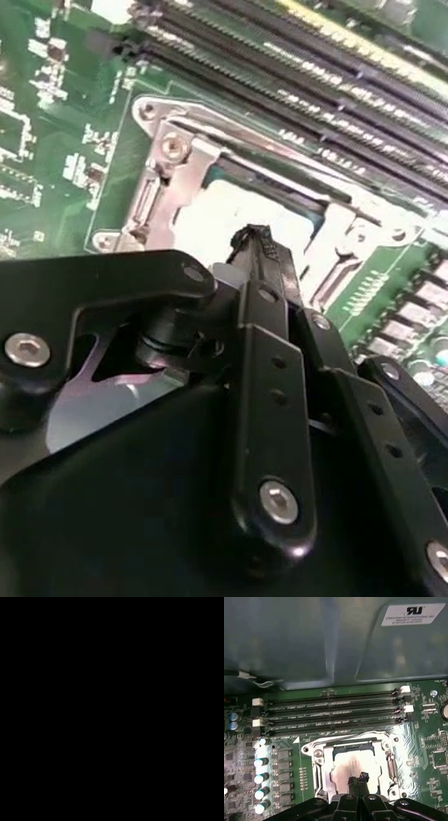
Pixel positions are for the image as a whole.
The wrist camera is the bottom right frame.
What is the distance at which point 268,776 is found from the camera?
18.6 centimetres

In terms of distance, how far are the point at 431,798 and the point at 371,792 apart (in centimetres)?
6.6

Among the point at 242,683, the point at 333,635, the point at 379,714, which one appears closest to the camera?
the point at 333,635

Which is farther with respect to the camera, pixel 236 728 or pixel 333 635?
pixel 236 728

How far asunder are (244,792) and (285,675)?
121mm

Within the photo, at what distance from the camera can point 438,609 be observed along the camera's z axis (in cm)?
9.4

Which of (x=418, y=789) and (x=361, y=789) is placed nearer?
(x=361, y=789)

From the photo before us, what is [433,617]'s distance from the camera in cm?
10.1

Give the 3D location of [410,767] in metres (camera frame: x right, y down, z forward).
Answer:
(0.079, 0.062, 0.190)

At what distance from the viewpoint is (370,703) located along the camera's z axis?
19.9 cm

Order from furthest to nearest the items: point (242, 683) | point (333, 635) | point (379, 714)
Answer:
point (379, 714)
point (242, 683)
point (333, 635)

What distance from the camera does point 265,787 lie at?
0.603 ft

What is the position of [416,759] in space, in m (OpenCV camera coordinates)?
(0.086, 0.054, 0.191)

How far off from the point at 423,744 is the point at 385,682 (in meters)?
0.080

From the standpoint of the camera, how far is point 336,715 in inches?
7.68

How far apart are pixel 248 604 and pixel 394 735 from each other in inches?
6.62

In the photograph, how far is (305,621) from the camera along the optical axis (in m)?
0.100

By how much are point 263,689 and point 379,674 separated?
0.119 m

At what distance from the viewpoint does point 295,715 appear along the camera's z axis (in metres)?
0.197

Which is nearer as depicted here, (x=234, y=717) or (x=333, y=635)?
(x=333, y=635)

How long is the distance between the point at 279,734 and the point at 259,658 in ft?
0.274

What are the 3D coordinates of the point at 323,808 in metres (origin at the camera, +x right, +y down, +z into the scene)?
(-0.007, 0.054, 0.099)

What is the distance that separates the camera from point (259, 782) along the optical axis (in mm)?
177
